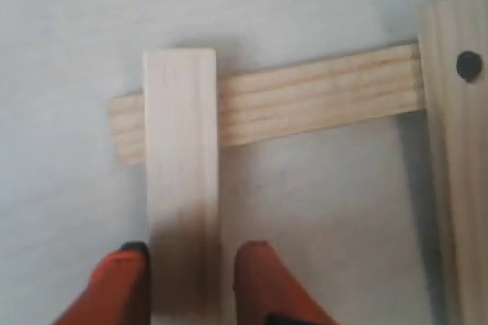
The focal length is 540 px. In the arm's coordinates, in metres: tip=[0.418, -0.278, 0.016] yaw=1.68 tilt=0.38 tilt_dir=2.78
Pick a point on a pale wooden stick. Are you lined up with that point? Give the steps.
Pale wooden stick: at (179, 76)
Spot straight below the gripper: (198, 281)
Gap right in the image ≈ -0.004 m
Gap up in the image ≈ 0.045 m
Image right, in the arm's axes = (cos(yaw), sin(yaw)) = (cos(1.68), sin(1.68)) = (-0.109, 0.994)
Image up, in the arm's axes = (-sin(yaw), cos(yaw)) = (-0.994, -0.109)
Move = gap right × image right + gap up × image up = -0.004 × (-0.109, 0.994) + 0.045 × (-0.994, -0.109) = (-0.044, -0.009) m
New position = tip + move = (0.418, -0.278) + (-0.044, -0.009) = (0.374, -0.287) m
Length of the move = √((-0.044)² + (-0.009)²) = 0.045 m
Lined up (within 0.02 m)? 0.045 ≥ 0.02, so no
